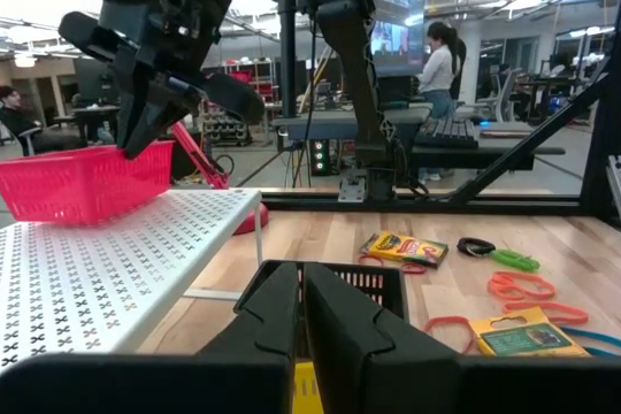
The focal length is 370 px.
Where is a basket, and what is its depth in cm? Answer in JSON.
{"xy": [81, 185], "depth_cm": 30.2}
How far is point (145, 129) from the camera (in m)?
0.334
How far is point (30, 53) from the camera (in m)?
4.365
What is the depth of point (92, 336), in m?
0.180
